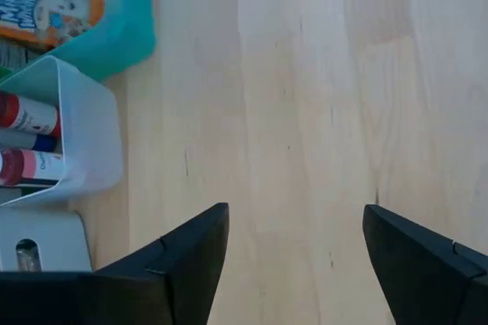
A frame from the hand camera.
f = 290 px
Input: Tell me the along-axis distance from the gripper's tips to the orange packet @ (1, 14).
(A) 0.592 metres
(B) 0.237 metres
(C) 0.935 metres
(D) 0.375 metres
Output: (B)
Input: Quick one: lateral offset from the jaws to the orange packet @ (1, 14)?
(A) 0.287 metres left
(B) 0.287 metres right
Output: (A)
